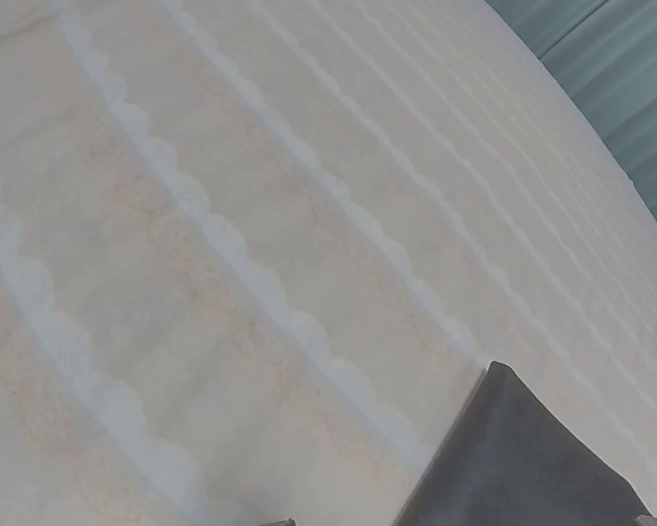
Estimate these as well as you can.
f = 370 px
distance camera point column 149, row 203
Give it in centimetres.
16.9
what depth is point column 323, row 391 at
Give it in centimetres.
15.2
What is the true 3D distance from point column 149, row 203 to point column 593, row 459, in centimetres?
29.3
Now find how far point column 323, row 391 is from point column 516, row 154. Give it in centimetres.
37.9
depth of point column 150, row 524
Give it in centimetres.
10.2
